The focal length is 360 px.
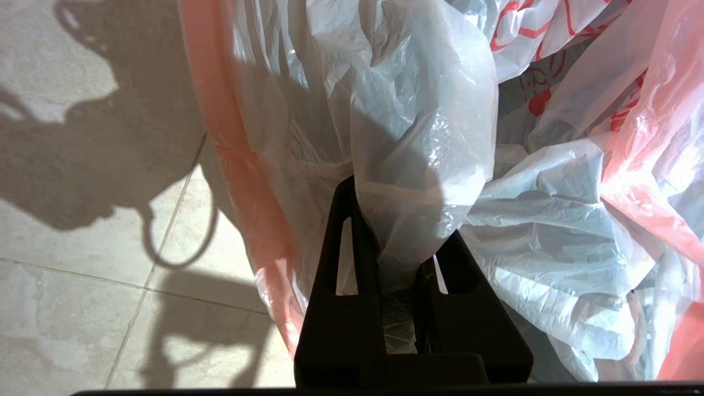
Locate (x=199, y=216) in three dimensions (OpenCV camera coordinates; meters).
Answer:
(-0.160, 0.013, 0.377)

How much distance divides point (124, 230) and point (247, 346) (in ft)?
0.64

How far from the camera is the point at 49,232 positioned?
13.29 inches

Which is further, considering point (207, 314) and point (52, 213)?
point (207, 314)

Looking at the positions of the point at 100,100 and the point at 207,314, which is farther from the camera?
the point at 207,314

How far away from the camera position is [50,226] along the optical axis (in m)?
0.34

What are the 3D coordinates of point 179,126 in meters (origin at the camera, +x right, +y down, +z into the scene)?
(-0.170, -0.078, 0.353)

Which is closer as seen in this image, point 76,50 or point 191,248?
point 76,50

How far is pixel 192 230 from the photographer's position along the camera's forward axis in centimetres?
37.7

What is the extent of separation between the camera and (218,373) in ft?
1.44

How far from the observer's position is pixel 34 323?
0.35m

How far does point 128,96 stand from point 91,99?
3.1cm

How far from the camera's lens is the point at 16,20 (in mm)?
296

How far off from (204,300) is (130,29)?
11.08 inches

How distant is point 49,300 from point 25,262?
0.142ft

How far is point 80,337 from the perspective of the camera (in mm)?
371

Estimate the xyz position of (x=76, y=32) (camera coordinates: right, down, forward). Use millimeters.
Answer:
(-241, -151, 311)

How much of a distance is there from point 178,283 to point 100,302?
0.07 metres

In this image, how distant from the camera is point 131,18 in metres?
0.32

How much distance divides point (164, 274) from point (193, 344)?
9.6cm

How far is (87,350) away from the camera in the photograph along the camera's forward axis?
37.7cm
